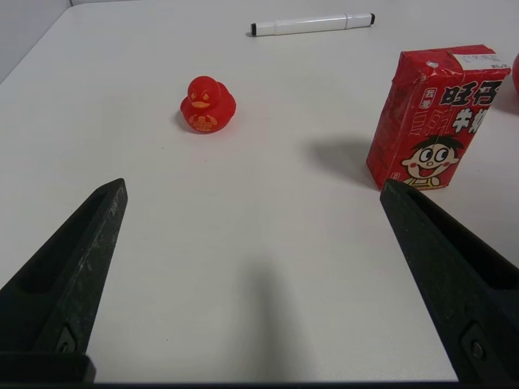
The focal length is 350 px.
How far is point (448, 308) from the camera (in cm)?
10.1
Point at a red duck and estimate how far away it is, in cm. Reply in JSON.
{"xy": [207, 106], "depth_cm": 32.6}
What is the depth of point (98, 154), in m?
0.34
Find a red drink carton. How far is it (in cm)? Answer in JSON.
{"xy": [433, 116], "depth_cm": 22.8}
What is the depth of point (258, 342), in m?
0.21
